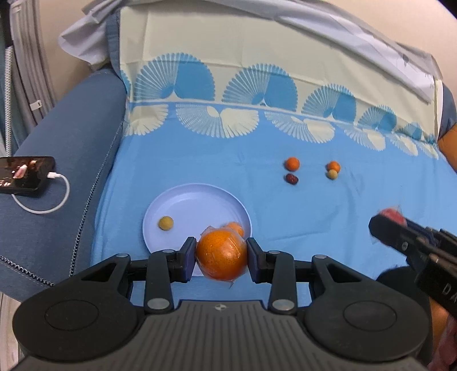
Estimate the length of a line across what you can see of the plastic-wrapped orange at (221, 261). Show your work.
True span: about 3.5 cm
Opposite edges: (220, 227), (222, 281)
Span in the image = sqrt((222 - 220)^2 + (281 - 227)^2) = 54 px
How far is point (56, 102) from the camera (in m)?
0.737
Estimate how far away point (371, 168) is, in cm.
58.2
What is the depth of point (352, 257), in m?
0.371
